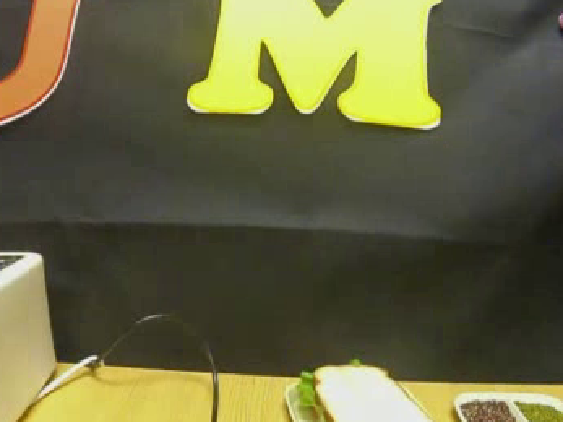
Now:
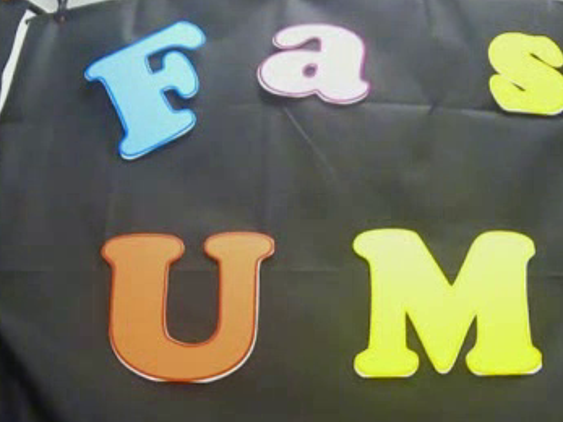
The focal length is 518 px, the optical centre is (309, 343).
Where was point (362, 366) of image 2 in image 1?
[197, 98]
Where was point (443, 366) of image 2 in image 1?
[306, 104]
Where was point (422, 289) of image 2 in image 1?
[288, 19]
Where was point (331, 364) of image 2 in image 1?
[158, 99]
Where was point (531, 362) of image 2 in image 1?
[425, 116]
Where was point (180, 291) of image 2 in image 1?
out of view
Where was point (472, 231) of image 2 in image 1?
out of view
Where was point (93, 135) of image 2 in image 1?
out of view
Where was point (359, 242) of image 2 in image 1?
out of view
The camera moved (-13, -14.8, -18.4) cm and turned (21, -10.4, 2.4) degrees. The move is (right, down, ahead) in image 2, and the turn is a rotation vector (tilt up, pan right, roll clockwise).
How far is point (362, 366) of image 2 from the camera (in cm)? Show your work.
Match in image 1: (197, 98)
Lens distortion: too large to triangulate
Depth by eye ≈ 89.6 cm
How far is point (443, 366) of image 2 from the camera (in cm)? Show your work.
Match in image 1: (306, 104)
Lens distortion: too large to triangulate
Depth by eye ≈ 88.9 cm
